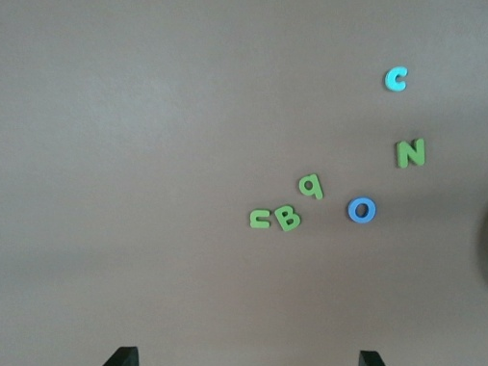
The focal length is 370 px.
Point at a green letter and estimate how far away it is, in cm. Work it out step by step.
Position in the image: (290, 221)
Edge pixels: (282, 206), (293, 228)
Span in pixels = √((293 − 282)² + (228 − 206)²) = 25 px
True span ≈ 3.2 cm
Distance from the camera = focal length × true span ÷ span in pixels = 370 × 3.2 ÷ 25 = 47.4 cm
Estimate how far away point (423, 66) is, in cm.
42.1
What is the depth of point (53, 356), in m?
0.541
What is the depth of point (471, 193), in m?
0.463
